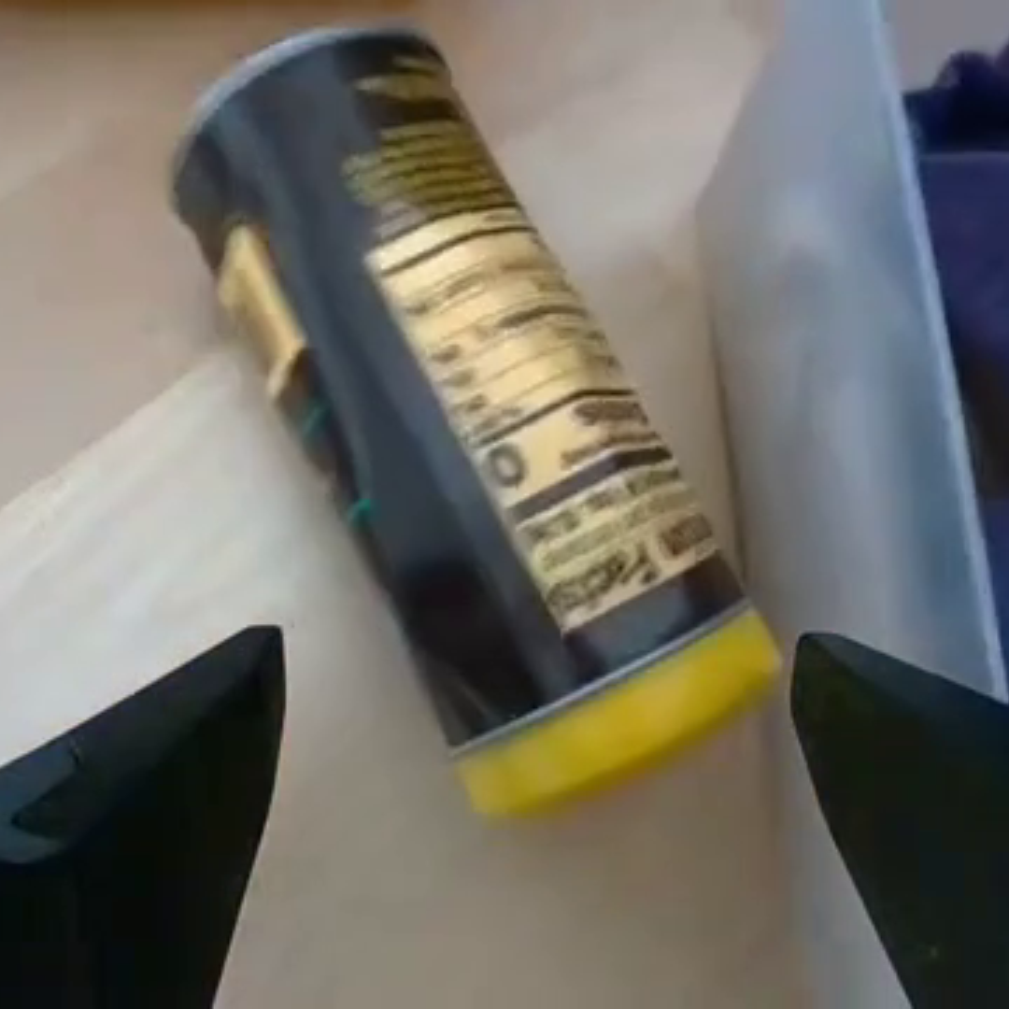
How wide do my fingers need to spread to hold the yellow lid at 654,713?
1.1 cm.
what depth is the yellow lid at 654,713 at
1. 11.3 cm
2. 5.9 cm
1. 11.3 cm
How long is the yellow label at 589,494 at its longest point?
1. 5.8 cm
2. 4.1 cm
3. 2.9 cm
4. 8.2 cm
1. 5.8 cm
